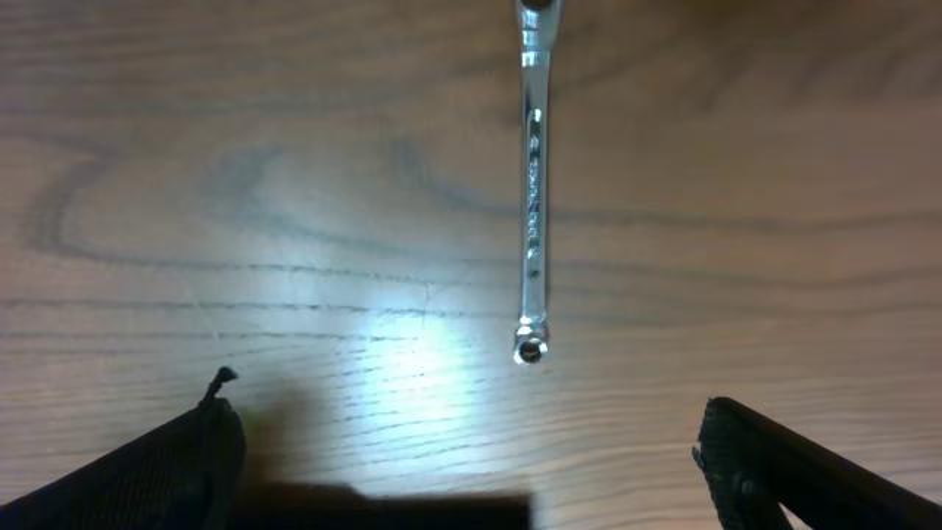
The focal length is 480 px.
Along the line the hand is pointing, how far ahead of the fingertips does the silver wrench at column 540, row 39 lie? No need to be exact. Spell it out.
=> one hundred twenty-eight millimetres
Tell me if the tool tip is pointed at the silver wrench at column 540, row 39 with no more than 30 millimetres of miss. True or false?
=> false
